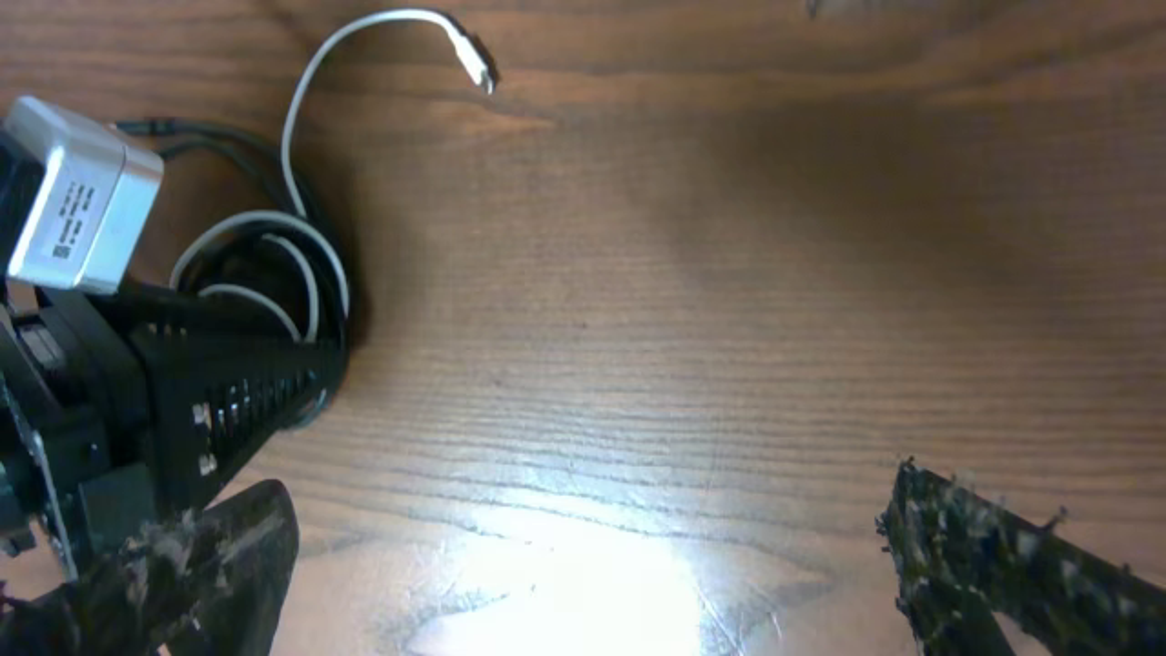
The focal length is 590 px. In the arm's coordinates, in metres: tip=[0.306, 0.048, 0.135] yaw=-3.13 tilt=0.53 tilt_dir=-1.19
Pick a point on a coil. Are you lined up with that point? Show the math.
Coil: at (274, 274)
Where the gripper would land: (653, 436)
Offset right in the image ≈ -0.165 m
Offset up in the image ≈ 0.068 m
Image right, in the arm's axes = (cos(yaw), sin(yaw)) = (cos(-3.13), sin(-3.13)) = (-1.000, -0.012)
Image up, in the arm's axes = (-sin(yaw), cos(yaw)) = (0.012, -1.000)
Move = offset right × image right + offset up × image up = -0.165 × (-1.000, -0.012) + 0.068 × (0.012, -1.000) = (0.166, -0.066) m
New position = tip + move = (0.306, 0.048) + (0.166, -0.066) = (0.472, -0.018) m
Length of the move = √(0.166² + (-0.066)²) = 0.179 m
Lined up (within 0.02 m)? 0.179 ≥ 0.02, so no
